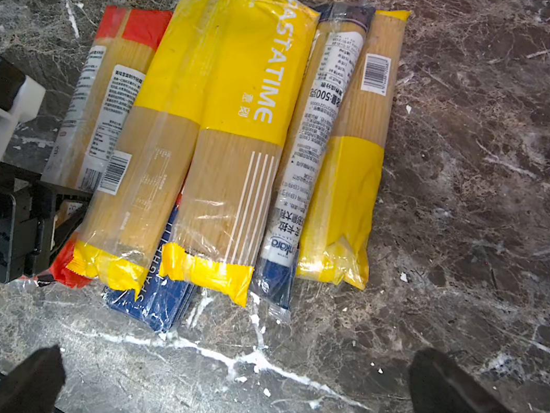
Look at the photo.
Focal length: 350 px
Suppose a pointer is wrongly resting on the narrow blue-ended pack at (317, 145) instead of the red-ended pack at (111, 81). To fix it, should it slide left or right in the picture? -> left
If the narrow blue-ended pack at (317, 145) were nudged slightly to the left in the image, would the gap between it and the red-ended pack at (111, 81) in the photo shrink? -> yes
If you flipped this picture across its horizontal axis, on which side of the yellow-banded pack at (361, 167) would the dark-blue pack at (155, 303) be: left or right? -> left
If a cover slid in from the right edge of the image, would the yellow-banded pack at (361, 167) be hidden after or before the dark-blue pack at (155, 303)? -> before
